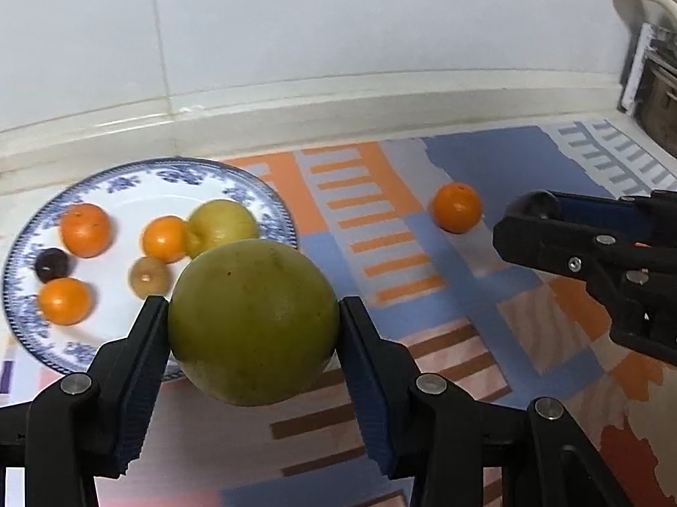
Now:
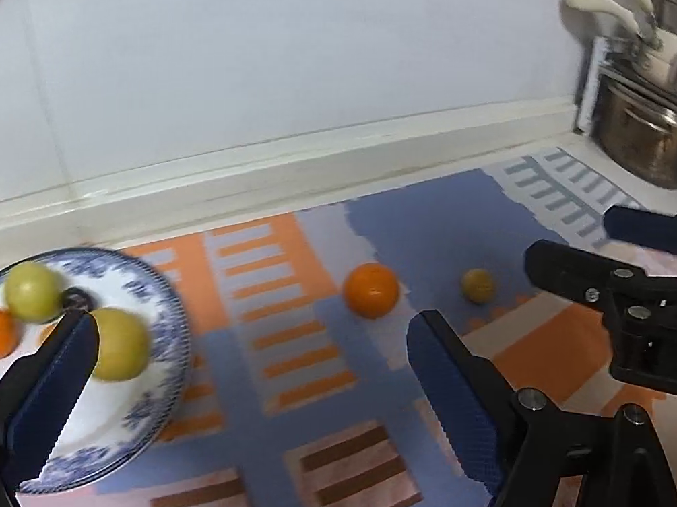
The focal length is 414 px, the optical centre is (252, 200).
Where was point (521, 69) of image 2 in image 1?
[576, 43]
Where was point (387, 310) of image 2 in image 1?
[469, 227]
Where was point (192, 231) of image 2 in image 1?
[284, 150]
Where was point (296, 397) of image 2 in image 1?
[396, 294]
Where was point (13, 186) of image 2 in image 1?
[109, 96]
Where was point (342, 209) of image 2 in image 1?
[421, 144]
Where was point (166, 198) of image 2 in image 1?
[261, 118]
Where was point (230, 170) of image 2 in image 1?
[321, 98]
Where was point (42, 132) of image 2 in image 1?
[148, 44]
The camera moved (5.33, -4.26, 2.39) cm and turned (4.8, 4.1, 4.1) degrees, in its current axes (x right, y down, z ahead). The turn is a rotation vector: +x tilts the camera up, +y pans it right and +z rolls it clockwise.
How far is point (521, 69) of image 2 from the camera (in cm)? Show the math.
In image 1: (576, 43)
Lens distortion: too large to triangulate
Depth: about 44.1 cm
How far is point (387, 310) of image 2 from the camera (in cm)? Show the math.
In image 1: (469, 227)
Lens distortion: too large to triangulate
Depth: about 26.8 cm
